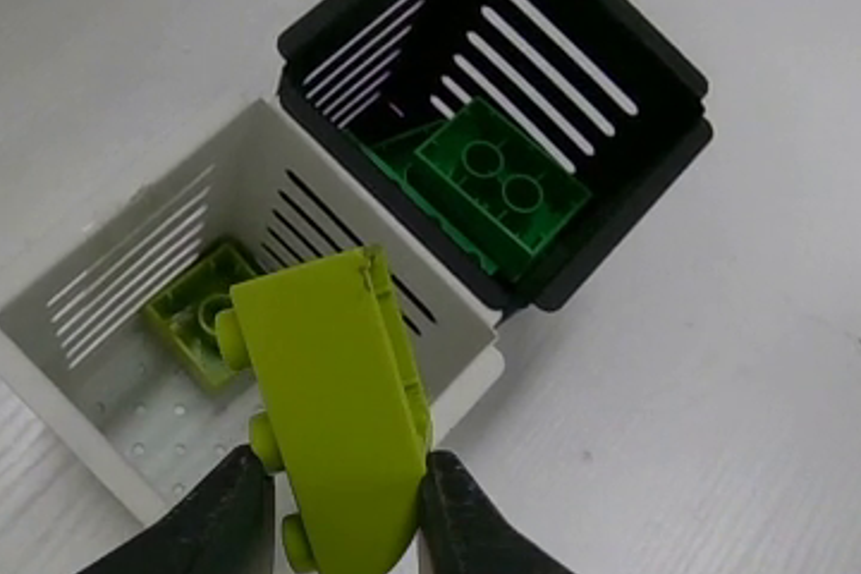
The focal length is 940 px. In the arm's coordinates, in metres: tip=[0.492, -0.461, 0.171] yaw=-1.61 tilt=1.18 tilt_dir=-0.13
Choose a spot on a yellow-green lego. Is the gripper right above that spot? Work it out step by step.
Yellow-green lego: at (338, 412)
Where the gripper would land: (343, 466)
Error right in the image ≈ -0.005 m
Error up in the image ≈ 0.003 m
Image right, in the arm's axes = (cos(yaw), sin(yaw)) = (cos(-1.61), sin(-1.61)) = (-0.039, -0.999)
Image up, in the arm's axes = (-sin(yaw), cos(yaw)) = (0.999, -0.039)
Move = error right * image right + error up * image up = -0.005 * (-0.039, -0.999) + 0.003 * (0.999, -0.039) = (0.003, 0.005) m
New position = tip + move = (0.492, -0.461) + (0.003, 0.005) = (0.495, -0.456) m
Length of the move = sqrt(0.003^2 + 0.005^2) = 0.006 m
Lined up (within 0.02 m)? 0.006 < 0.02, so yes
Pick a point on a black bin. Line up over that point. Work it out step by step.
Black bin: at (613, 41)
Where the gripper would land: (343, 466)
Error right in the image ≈ 0.075 m
Error up in the image ≈ 0.117 m
Image right, in the arm's axes = (cos(yaw), sin(yaw)) = (cos(-1.61), sin(-1.61)) = (-0.039, -0.999)
Image up, in the arm's axes = (-sin(yaw), cos(yaw)) = (0.999, -0.039)
Move = error right * image right + error up * image up = 0.075 * (-0.039, -0.999) + 0.117 * (0.999, -0.039) = (0.114, -0.079) m
New position = tip + move = (0.492, -0.461) + (0.114, -0.079) = (0.606, -0.540) m
Length of the move = sqrt(0.114^2 + (-0.079)^2) = 0.139 m
Lined up before moving (within 0.02 m)? 0.139 >= 0.02, so no
